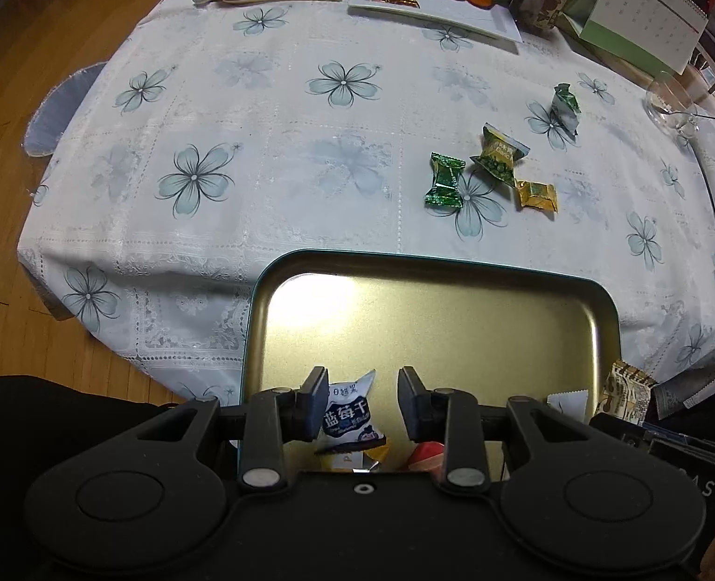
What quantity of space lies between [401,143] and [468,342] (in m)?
0.194

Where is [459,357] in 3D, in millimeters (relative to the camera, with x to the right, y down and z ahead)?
(80, 52, 260)

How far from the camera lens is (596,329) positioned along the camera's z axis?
272 mm

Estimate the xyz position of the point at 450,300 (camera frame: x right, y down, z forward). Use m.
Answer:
(0.074, 0.008, 0.270)

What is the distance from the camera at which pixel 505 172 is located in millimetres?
291

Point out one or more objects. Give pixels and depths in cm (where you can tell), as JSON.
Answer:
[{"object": "flowered tablecloth", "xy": [268, 129], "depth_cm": 30.5}, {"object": "calendar", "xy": [642, 23]}, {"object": "blue-and-white blueberry packet", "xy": [348, 417], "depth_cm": 21.6}, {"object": "glass cup", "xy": [672, 106]}, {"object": "dark green candy", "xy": [443, 179], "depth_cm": 28.7}, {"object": "green pouch", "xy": [565, 104], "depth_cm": 31.7}]

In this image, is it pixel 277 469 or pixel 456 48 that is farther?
pixel 456 48

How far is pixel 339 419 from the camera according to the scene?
0.215m

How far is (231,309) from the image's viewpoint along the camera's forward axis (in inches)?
11.63

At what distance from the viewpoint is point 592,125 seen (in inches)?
13.88

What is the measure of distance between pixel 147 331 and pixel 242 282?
0.129m

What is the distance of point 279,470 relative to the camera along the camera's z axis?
6.3cm

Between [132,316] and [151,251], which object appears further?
[132,316]

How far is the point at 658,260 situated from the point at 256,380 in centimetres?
46.4

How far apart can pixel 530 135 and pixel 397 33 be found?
21.4 centimetres

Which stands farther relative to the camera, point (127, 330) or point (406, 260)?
point (127, 330)

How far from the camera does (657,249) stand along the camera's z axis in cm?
31.3

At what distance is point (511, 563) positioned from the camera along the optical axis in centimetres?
3.7
